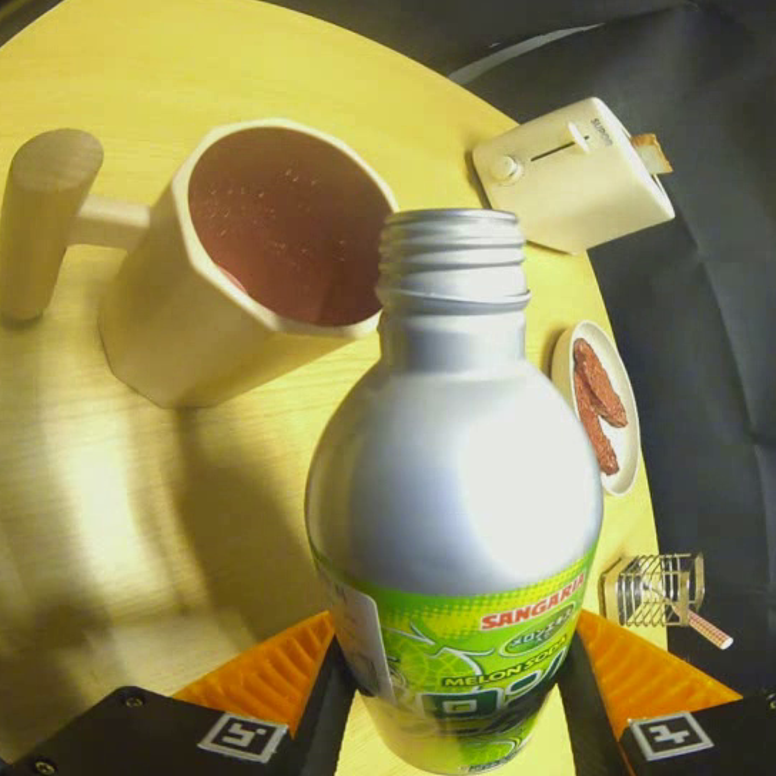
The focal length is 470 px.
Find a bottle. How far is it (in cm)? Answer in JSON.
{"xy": [455, 501], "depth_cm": 7.6}
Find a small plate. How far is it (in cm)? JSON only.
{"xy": [626, 444], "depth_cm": 52.3}
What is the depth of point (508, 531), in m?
0.078
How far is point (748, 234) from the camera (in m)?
0.559
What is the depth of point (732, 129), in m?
0.520
